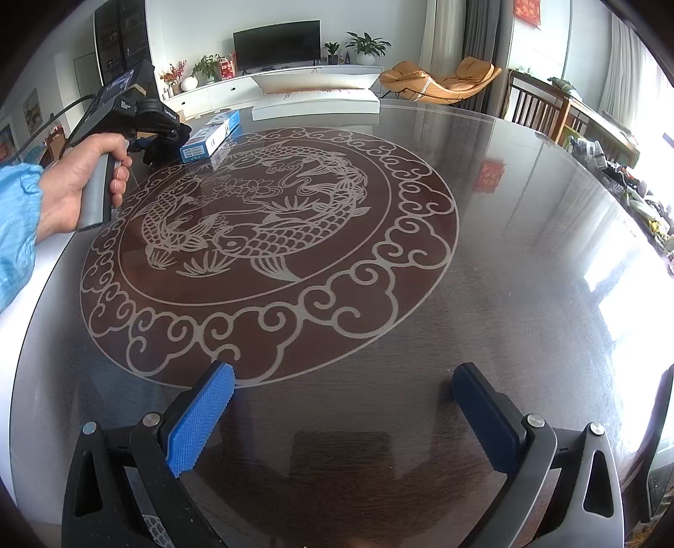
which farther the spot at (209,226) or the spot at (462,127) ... the spot at (462,127)
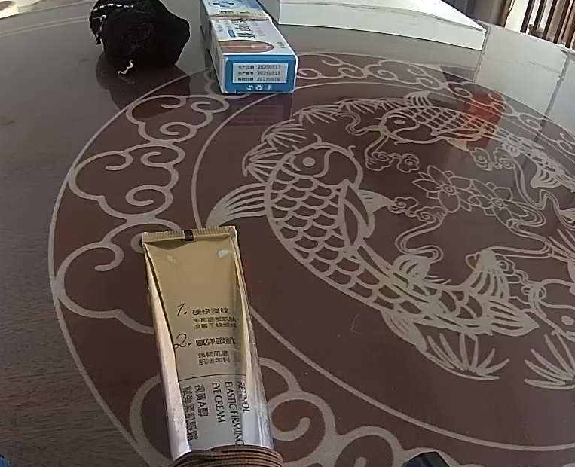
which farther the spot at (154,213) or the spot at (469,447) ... the spot at (154,213)
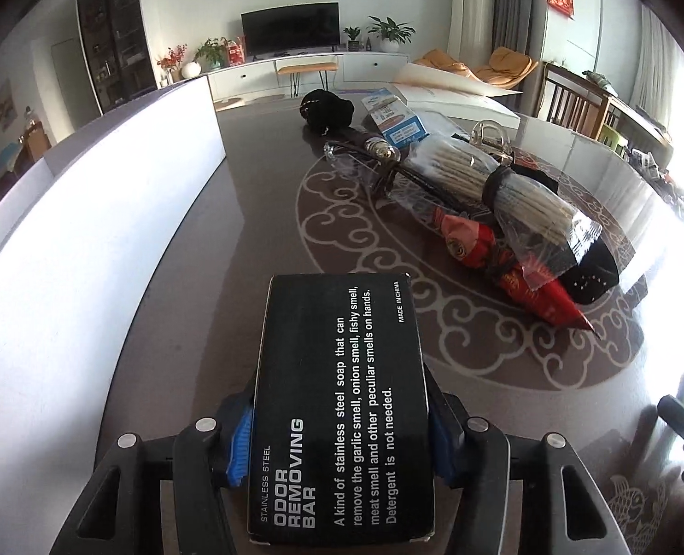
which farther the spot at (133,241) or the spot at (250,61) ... the spot at (250,61)
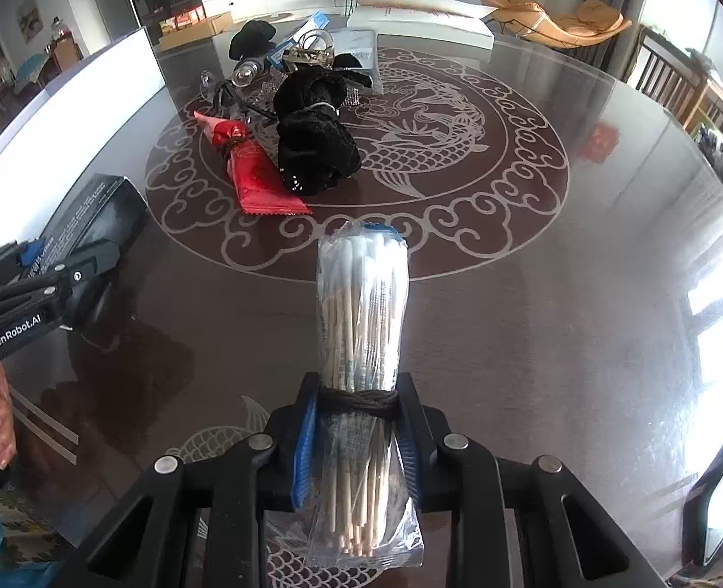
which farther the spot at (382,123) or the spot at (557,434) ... the spot at (382,123)
